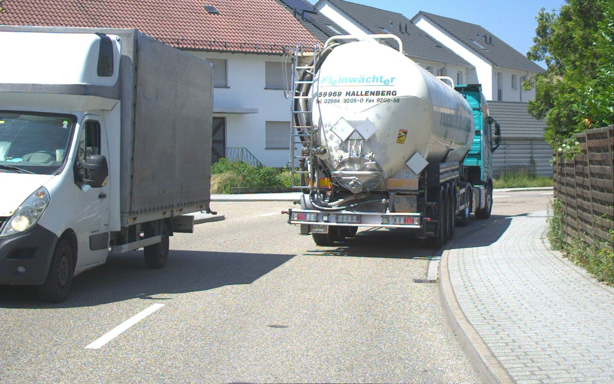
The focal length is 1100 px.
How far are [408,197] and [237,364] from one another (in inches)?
419

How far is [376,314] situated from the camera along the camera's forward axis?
38.6 feet

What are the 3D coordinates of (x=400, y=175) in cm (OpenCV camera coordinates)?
(166, -22, 1912)

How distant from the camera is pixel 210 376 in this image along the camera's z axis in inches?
318

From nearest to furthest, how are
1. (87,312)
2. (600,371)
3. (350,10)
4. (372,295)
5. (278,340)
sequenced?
(600,371) < (278,340) < (87,312) < (372,295) < (350,10)

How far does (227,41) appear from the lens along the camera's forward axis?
48.9m

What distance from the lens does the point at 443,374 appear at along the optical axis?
27.5 feet

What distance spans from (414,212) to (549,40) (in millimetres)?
4657

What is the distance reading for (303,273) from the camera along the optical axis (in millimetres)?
15980

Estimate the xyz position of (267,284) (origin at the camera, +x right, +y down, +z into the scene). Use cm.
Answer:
(-49, 127, 1441)

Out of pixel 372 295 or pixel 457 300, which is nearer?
pixel 457 300

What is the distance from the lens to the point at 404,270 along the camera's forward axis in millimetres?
16877

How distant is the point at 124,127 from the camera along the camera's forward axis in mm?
13682

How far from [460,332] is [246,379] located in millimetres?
3160

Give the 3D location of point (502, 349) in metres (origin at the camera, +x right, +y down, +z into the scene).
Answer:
(1.59, 1.29, 8.81)

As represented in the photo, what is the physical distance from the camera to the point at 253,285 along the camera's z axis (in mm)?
14405

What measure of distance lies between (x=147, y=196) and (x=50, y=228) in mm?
2346

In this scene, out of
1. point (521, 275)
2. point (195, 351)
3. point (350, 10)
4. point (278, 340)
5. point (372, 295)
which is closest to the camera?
point (195, 351)

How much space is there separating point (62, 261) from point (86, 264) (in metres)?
0.71

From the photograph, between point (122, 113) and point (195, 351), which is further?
point (122, 113)

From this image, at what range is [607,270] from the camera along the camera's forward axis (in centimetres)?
1365

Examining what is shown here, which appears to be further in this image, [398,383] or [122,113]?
[122,113]

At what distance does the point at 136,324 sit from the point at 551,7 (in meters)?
12.3
